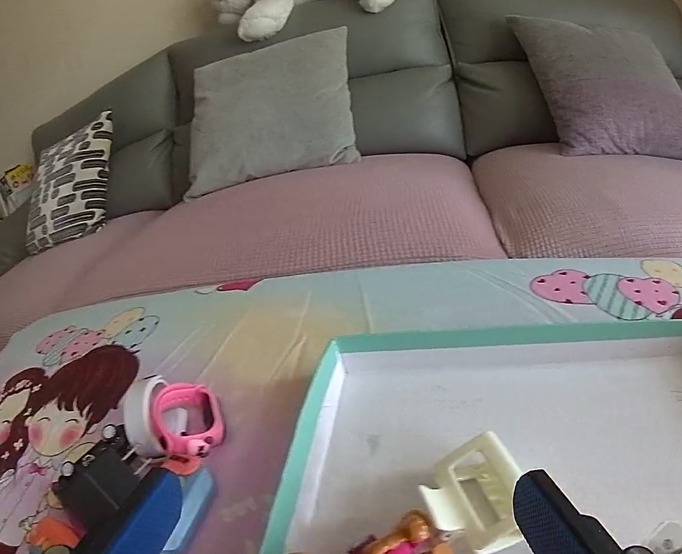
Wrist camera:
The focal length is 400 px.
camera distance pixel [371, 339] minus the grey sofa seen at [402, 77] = -63.5 cm
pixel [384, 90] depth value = 88.2 cm
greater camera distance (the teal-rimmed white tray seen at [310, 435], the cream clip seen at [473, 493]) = The teal-rimmed white tray
